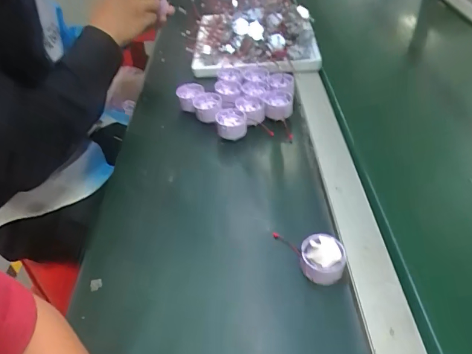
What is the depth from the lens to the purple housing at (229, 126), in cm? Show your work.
Edges: (231, 108), (231, 140)
Actual size parallel to the image plane ≈ 5.1 cm
Apparent size = 140 - 108 = 32 px
Focal length ≈ 370 px
Distance = focal length * actual size / apparent size = 370 * 5.1 / 32 = 59.0 cm
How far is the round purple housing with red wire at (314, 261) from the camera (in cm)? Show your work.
Edges: (272, 233), (341, 277)
Actual size parallel to the image plane ≈ 9.3 cm
Apparent size = sqrt((341 - 272)^2 + (277 - 233)^2) = 82 px
Distance = focal length * actual size / apparent size = 370 * 9.3 / 82 = 42.0 cm
